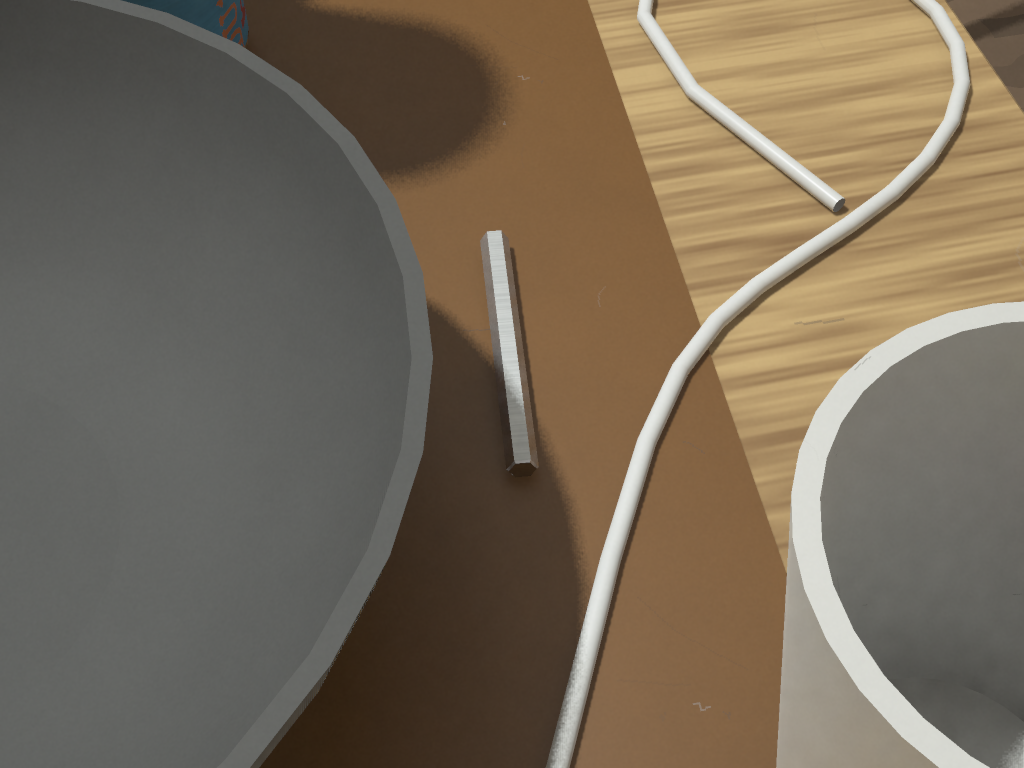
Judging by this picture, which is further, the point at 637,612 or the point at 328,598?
the point at 637,612

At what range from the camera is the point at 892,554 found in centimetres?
18.2

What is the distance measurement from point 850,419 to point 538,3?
0.646 ft

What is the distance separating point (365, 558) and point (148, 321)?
9.8 cm

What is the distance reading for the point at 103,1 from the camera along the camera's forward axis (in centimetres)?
23.7

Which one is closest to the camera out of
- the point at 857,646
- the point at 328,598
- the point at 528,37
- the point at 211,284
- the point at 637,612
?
the point at 857,646

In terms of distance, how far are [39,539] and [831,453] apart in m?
0.14

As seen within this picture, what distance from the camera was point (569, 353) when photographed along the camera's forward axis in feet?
0.83

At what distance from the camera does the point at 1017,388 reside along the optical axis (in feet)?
0.53

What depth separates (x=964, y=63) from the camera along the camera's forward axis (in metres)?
0.30

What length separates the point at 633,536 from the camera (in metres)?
0.23

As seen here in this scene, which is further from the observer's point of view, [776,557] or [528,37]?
[528,37]

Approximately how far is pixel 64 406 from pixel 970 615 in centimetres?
15.8

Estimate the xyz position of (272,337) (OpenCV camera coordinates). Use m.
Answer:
(-0.041, -0.008, 0.230)

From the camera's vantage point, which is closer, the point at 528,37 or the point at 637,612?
the point at 637,612

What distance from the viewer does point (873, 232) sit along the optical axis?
272 millimetres

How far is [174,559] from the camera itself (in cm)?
22.0

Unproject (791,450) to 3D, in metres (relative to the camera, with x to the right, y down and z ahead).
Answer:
(0.050, 0.012, 0.239)

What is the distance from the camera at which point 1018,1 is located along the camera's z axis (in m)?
1.77

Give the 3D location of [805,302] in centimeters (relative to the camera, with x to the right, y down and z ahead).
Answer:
(5.7, -1.6, 26.1)

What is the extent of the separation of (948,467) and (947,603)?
31 mm

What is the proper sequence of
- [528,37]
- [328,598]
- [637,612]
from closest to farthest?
[328,598], [637,612], [528,37]

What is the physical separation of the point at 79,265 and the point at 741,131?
0.458 ft
